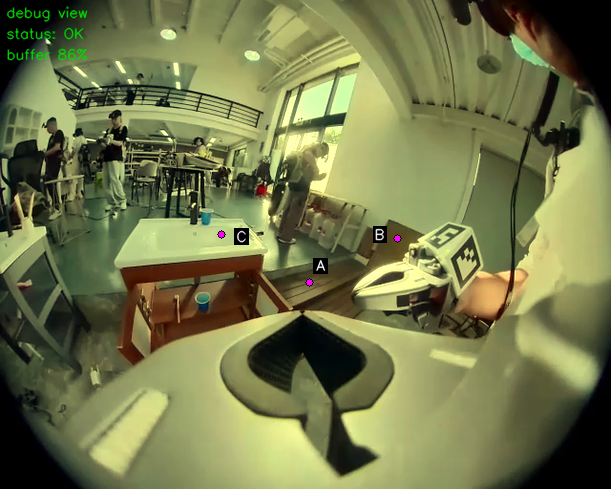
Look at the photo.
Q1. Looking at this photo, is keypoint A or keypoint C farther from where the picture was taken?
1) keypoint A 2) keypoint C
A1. 1) keypoint A

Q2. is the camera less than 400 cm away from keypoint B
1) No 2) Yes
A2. 2) Yes

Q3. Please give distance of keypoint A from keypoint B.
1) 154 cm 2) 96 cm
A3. 1) 154 cm

